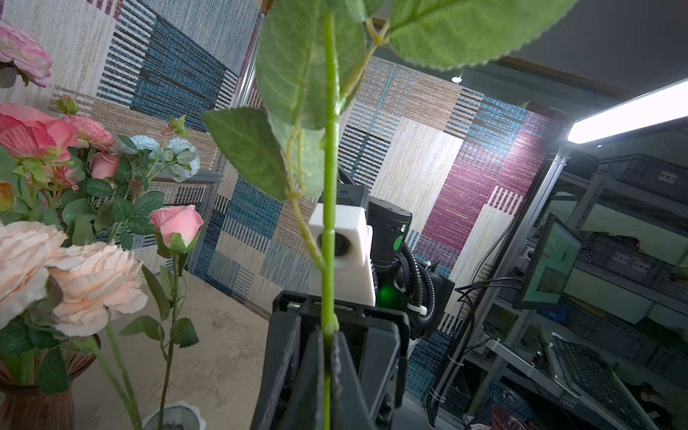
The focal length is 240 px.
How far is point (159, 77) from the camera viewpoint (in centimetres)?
61.8

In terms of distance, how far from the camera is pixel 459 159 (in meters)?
0.75

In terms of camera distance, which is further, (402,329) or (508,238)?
(508,238)

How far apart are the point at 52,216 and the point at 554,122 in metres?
1.11

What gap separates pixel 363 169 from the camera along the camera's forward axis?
0.81 m

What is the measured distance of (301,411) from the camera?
6.3cm

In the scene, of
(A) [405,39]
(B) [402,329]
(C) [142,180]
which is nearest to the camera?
(A) [405,39]

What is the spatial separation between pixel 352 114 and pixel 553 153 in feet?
1.94

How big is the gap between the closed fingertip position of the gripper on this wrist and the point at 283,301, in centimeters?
10.1

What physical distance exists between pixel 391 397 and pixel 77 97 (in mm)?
729

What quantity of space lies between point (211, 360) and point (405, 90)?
92.3 cm

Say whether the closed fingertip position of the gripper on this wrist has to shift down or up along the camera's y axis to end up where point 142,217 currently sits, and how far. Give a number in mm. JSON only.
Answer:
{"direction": "up", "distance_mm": 35}

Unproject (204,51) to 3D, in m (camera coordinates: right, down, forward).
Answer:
(-0.366, -0.424, 0.699)

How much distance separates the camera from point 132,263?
215mm

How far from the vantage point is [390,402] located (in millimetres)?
160

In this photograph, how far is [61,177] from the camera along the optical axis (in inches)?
13.16

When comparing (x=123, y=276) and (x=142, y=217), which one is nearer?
(x=123, y=276)

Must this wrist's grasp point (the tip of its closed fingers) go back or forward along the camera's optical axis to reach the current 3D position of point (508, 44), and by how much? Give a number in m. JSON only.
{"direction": "back", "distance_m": 0.023}

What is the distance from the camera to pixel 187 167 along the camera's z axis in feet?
1.60

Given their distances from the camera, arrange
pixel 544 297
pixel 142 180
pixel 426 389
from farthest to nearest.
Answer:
1. pixel 426 389
2. pixel 544 297
3. pixel 142 180

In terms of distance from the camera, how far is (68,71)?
46.3 centimetres

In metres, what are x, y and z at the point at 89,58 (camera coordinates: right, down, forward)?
(-0.484, -0.280, 0.483)

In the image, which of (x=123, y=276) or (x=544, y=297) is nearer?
(x=123, y=276)

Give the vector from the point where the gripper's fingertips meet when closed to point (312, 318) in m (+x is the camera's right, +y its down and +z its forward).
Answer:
(-0.011, 0.019, 0.070)

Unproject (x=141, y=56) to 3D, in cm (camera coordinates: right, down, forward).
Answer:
(-44.1, -33.1, 56.2)

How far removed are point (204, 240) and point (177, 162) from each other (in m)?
0.61
